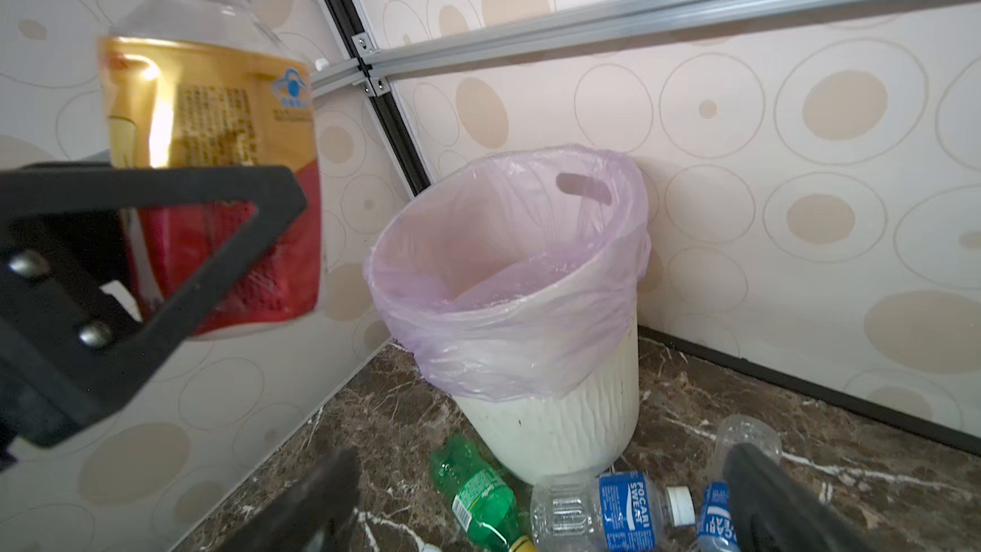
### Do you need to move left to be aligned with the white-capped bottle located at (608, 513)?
no

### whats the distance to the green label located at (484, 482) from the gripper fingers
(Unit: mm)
around 381 mm

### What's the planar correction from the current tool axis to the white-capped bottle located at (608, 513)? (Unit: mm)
right 66 mm / down 290 mm

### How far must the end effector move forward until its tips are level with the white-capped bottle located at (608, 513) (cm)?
around 15.8 cm

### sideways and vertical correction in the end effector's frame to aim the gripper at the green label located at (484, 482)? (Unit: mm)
left 61 mm / down 316 mm

